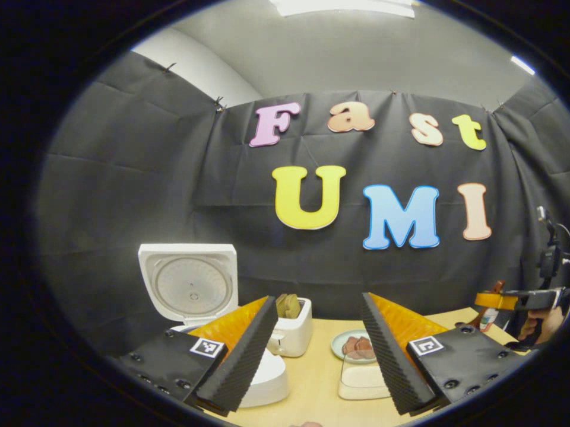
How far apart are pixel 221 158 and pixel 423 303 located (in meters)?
1.508

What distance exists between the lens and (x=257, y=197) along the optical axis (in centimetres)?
101.4

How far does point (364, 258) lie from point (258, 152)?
88.6 cm

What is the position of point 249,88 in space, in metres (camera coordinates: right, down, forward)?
(-0.679, -2.280, 2.397)

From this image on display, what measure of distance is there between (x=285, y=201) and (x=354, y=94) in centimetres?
91.0

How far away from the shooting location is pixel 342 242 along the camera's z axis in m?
0.851

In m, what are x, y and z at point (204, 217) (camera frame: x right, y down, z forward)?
(-0.498, 0.025, 1.093)

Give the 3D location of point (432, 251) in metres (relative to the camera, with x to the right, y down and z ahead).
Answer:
(0.674, 0.205, 0.664)

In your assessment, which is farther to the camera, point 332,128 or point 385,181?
point 332,128

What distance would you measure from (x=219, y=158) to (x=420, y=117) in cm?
126.8

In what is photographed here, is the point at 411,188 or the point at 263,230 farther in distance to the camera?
the point at 263,230

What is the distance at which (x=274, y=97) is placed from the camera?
1152 millimetres

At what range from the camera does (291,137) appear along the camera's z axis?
1026mm

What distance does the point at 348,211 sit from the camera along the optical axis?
2.808ft

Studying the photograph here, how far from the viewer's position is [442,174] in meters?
0.676

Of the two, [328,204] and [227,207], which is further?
[227,207]

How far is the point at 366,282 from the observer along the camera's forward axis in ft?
2.550

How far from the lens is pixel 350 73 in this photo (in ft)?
6.032

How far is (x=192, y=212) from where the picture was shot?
111.7 centimetres

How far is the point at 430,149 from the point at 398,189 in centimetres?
33.5

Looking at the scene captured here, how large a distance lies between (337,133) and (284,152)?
0.320 meters
